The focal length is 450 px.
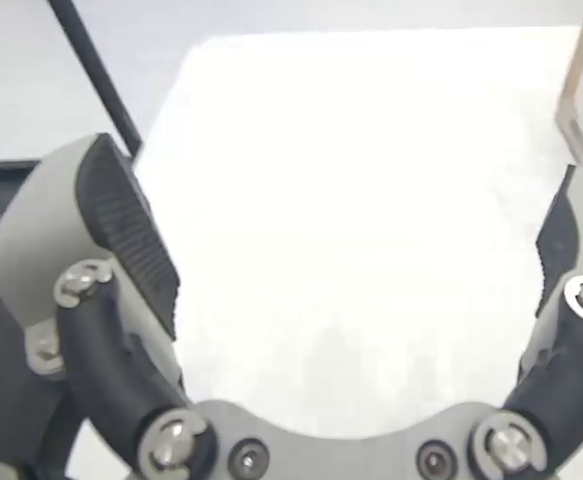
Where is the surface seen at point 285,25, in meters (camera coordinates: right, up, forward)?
(-0.030, 0.850, 1.675)

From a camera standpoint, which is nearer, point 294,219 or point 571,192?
point 571,192

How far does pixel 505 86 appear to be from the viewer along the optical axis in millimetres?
343

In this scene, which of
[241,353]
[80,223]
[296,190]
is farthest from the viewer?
[296,190]

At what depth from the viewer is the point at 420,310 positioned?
0.826 feet

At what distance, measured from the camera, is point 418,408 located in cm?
22.6

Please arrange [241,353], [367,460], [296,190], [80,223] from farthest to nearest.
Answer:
1. [296,190]
2. [241,353]
3. [80,223]
4. [367,460]

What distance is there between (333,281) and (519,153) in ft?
0.541

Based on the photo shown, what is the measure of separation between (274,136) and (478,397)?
22.4cm

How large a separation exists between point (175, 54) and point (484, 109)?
1.550 m

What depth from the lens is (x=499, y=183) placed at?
29.0 centimetres

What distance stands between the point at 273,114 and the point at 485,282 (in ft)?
0.685

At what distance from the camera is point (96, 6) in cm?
193.8

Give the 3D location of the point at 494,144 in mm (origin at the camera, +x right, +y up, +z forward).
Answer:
(149, 68, 309)

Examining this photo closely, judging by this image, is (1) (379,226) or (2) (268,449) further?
(1) (379,226)

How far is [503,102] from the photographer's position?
33.2 centimetres

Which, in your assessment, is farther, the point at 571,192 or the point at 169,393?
the point at 571,192

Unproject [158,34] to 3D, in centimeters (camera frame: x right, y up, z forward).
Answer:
(-54.6, 81.9, 172.9)

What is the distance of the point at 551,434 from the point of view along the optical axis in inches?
2.59

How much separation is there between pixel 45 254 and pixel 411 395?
19.1 cm

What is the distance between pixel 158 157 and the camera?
1.144 ft

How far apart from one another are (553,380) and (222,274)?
226 mm

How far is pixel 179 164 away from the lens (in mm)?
341
